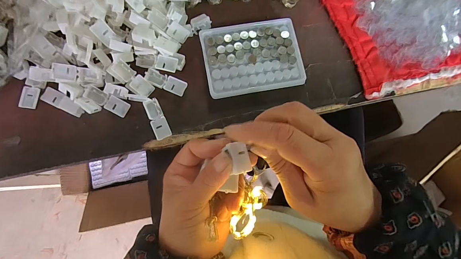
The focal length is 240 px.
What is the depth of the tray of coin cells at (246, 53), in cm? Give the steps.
Edges: (204, 67), (300, 50)
Actual span ≈ 13.3 cm
Span in pixels = √((300 − 204)² + (67 − 50)²) = 97 px
Depth = focal length × actual span / span in pixels = 240 × 13.3 / 97 = 32.9 cm
